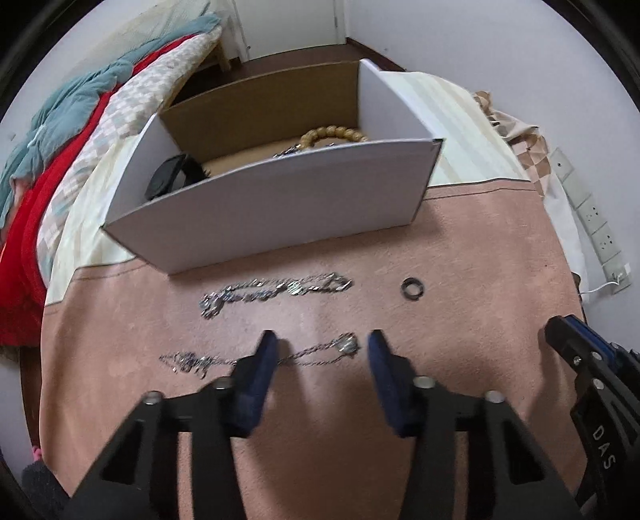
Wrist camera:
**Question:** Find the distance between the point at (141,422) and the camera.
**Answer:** Approximately 2.0 inches

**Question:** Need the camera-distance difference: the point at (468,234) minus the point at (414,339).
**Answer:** Approximately 0.9 inches

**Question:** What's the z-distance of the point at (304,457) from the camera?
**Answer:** Approximately 4.1 inches

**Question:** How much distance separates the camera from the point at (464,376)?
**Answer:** Approximately 4.5 inches

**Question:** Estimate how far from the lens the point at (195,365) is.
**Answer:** Approximately 5.1 inches

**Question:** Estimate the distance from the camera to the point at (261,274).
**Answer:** Approximately 5.9 inches

